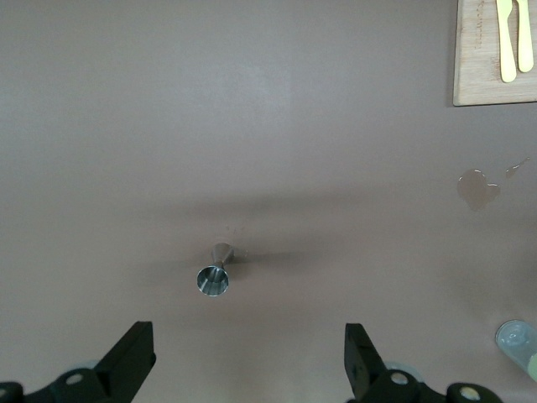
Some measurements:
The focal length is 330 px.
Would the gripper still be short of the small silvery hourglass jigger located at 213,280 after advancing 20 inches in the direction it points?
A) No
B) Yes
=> A
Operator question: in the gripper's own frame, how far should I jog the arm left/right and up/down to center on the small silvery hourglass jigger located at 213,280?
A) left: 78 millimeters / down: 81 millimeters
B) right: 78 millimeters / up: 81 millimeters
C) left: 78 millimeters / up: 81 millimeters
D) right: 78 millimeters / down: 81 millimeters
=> A
